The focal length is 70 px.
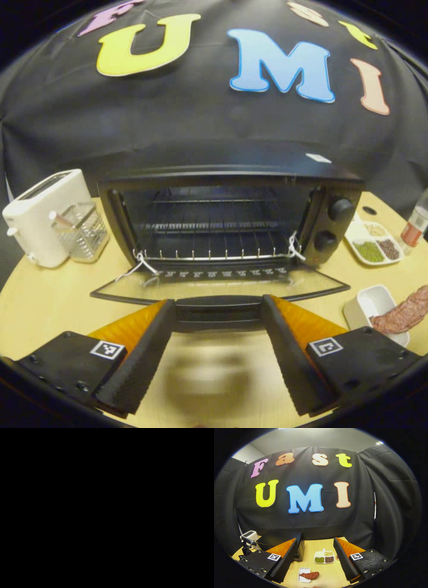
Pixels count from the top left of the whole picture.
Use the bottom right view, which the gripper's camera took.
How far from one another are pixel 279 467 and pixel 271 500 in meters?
0.42

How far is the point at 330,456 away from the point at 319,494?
22.76 inches

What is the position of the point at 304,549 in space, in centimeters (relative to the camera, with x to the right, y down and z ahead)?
(-13.6, 42.0, 51.5)

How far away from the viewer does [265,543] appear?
12.46 inches

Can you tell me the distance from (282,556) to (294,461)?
861mm

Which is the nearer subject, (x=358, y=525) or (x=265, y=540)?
(x=265, y=540)

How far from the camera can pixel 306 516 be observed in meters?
0.64

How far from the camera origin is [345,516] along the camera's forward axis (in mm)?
689

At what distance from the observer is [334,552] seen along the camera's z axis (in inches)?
18.56

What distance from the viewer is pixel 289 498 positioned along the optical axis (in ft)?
1.99

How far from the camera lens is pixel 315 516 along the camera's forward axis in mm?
656

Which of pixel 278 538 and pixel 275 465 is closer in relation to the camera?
pixel 278 538

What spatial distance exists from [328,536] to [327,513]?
28.7 centimetres

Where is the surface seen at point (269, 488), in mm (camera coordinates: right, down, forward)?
(-509, -230, 559)

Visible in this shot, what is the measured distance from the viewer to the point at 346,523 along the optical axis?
2.284ft

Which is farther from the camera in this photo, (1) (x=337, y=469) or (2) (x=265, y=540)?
(1) (x=337, y=469)

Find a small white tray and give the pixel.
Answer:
(303, 578)

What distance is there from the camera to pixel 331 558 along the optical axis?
38.6cm
